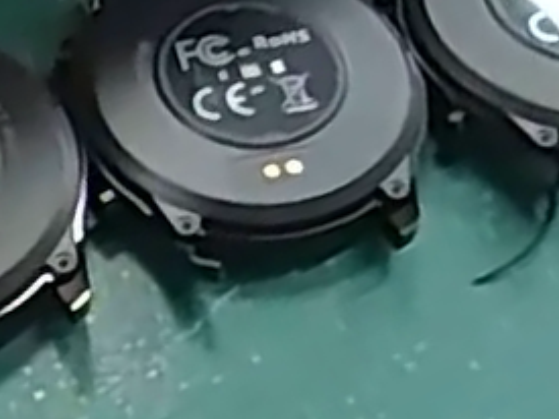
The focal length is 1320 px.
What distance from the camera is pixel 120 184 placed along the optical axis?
0.528ft

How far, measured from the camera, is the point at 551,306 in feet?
0.55

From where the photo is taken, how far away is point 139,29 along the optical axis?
0.17 meters

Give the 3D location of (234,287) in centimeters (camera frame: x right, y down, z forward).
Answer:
(-0.6, 1.0, 16.3)

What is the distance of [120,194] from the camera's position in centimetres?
16.1

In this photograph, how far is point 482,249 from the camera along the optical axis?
17.0cm

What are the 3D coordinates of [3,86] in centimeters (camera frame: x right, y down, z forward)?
(-3.5, -1.6, 16.5)

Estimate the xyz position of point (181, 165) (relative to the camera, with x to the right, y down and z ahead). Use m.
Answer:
(-0.012, -0.005, 0.161)

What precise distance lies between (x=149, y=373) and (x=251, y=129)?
3.2 centimetres

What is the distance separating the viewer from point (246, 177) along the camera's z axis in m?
0.16

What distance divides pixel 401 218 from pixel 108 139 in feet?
0.12

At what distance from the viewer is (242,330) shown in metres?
0.16

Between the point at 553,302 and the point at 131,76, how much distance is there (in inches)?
2.35

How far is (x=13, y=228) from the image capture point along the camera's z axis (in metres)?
0.15

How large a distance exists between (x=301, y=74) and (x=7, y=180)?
0.04 metres

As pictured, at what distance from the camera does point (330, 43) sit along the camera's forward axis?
6.75 inches
